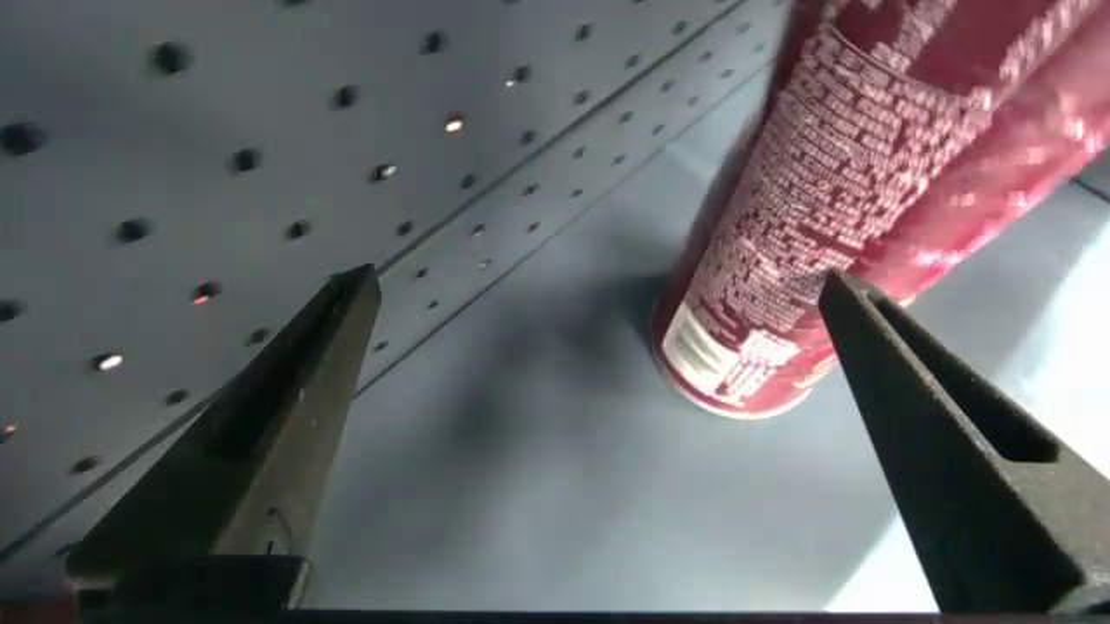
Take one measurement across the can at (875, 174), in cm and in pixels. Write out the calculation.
Actual span: about 5.5 cm
Edges: (778, 58), (951, 266)
Apparent span = sqrt((951 - 778)^2 + (266 - 58)^2) = 271 px
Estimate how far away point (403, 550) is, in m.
0.184
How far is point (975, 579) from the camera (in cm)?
7.8
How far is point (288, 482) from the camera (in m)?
0.083
